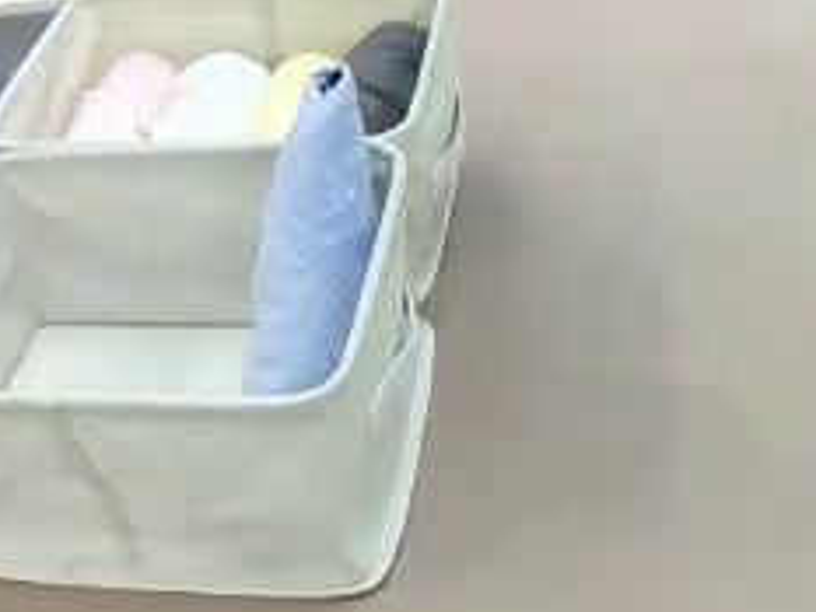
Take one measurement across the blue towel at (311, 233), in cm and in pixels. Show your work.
Actual span ≈ 5.9 cm
Edges: (262, 224), (372, 245)
Span in the image = sqrt((372 - 262)^2 + (245 - 224)^2) = 112 px
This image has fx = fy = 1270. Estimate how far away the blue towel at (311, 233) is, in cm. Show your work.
Depth = focal length * actual span / span in the image = 1270 * 5.9 / 112 = 66.9 cm
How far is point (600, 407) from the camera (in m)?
0.74
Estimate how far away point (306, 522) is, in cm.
60.9
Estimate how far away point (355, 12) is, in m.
0.89
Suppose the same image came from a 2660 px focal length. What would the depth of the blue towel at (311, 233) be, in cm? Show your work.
Depth = focal length * actual span / span in the image = 2660 * 5.9 / 112 = 140.1 cm
